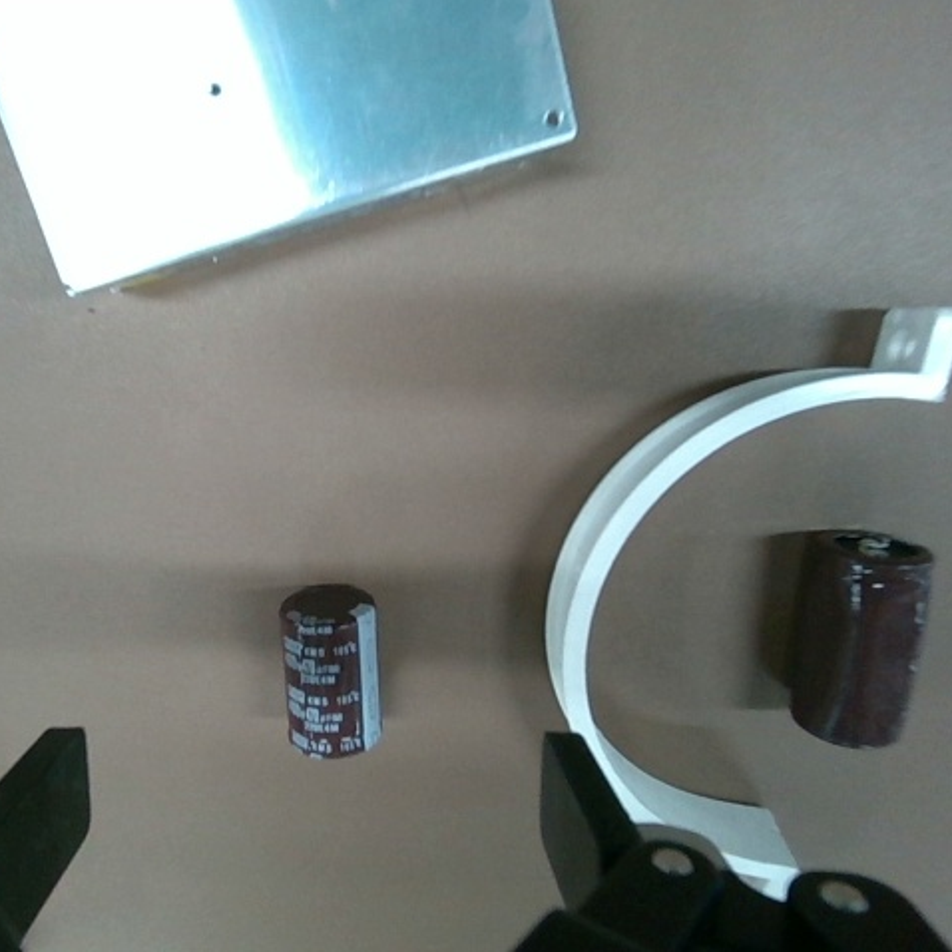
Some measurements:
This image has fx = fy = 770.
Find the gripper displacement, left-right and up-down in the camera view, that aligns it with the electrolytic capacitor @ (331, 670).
Right: 0.1 cm / up: 0.1 cm
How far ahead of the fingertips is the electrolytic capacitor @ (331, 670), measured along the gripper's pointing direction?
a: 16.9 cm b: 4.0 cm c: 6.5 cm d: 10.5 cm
c
